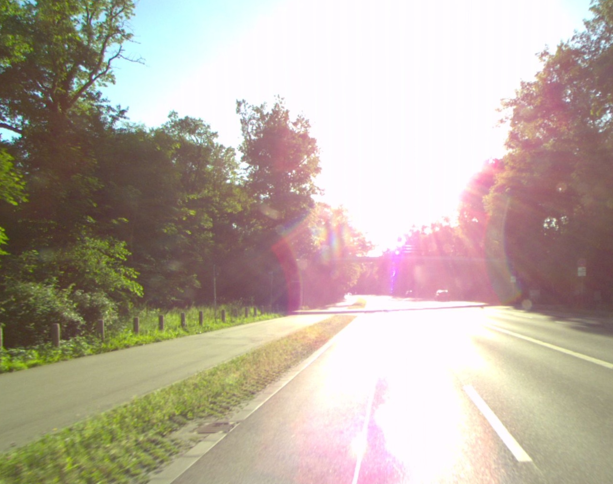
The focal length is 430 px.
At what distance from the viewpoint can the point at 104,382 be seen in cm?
918

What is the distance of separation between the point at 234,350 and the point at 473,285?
6549cm

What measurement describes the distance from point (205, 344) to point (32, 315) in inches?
187

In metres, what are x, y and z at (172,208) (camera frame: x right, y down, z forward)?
(-6.45, -1.56, 24.26)

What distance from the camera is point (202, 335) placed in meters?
18.6

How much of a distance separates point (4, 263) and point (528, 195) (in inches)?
1210

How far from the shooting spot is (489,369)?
317 inches

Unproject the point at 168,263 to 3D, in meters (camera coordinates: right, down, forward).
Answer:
(-7.05, 1.32, 25.26)

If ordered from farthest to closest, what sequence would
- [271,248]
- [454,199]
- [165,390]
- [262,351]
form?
1. [454,199]
2. [271,248]
3. [262,351]
4. [165,390]

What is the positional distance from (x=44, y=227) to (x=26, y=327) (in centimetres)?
713

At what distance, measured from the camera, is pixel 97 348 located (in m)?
13.1

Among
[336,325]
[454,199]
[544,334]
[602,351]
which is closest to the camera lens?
[602,351]

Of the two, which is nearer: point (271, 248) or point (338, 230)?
point (271, 248)

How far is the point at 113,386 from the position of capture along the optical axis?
8.73 metres

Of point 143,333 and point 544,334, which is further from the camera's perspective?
point 143,333

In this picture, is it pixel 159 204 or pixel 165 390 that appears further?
pixel 159 204

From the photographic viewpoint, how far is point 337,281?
237 ft

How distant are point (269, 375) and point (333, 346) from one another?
4947 millimetres

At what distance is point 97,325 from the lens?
1344cm

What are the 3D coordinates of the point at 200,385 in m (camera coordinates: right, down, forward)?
(-1.88, 2.70, 8.35)

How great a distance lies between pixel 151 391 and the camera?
8165 mm

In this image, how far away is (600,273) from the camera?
137 feet

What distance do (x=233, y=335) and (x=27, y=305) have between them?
7120mm
